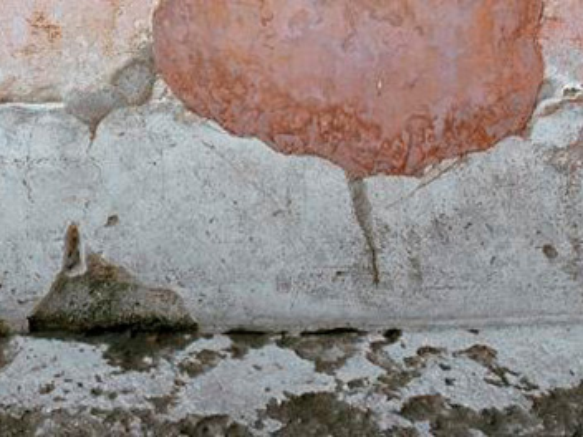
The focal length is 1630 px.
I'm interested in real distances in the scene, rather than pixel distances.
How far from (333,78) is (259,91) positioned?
0.13 metres

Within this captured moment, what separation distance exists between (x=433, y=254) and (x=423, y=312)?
0.11 m

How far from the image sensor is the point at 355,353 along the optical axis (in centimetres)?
284

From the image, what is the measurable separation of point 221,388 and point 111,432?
254 mm

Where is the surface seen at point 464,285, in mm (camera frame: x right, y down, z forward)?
(309, 121, 2975)

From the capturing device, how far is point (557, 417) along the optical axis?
2.59m

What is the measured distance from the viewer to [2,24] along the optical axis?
9.12 feet

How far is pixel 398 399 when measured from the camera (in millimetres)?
2642

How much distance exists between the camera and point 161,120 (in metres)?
2.83

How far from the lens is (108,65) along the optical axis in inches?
110

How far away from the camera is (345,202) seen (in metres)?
2.91

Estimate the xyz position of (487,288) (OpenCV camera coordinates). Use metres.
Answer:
(0.35, 0.13, 2.98)

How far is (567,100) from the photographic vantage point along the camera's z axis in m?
2.91

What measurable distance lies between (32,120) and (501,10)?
831 mm

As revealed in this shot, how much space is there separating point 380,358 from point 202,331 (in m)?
0.33

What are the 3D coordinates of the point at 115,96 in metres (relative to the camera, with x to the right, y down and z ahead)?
(-0.31, -0.21, 2.82)

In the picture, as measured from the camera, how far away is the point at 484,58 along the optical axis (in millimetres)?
2873

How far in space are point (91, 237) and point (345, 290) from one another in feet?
1.52
